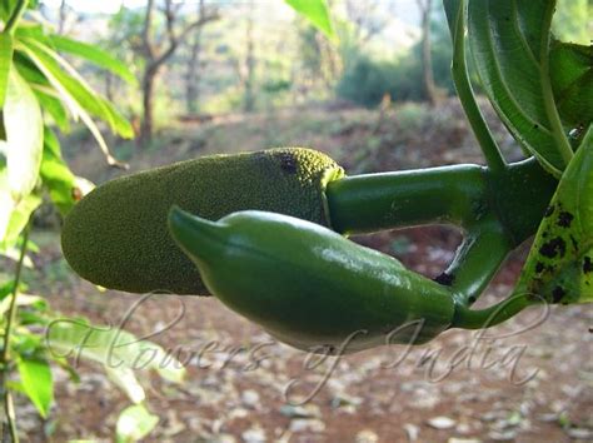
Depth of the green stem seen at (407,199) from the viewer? The green stem seen at (407,199) sits about 34.4 cm away.
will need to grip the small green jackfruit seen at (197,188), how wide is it Somewhere near 4.2 cm.
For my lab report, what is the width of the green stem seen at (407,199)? Something like 1.7 cm.
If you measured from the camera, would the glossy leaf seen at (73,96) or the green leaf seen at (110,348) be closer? The nearer one is the glossy leaf.
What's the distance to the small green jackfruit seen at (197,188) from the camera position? Approximately 35.4 cm.
